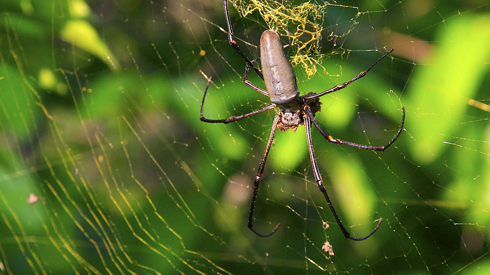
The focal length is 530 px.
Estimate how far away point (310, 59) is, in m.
0.244
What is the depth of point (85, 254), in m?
0.309
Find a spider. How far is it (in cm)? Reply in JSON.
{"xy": [289, 103], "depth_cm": 24.4}
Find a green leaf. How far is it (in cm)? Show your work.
Location: (450, 81)
Opposite edges: (416, 158), (482, 16)
Size in pixels = √((482 − 416)² + (158 − 16)²) = 157 px
Real size ≈ 6.9 cm
Depth = focal length × real size / size in pixels = 530 × 6.9 / 157 = 23.3 cm
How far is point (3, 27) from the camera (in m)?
0.273
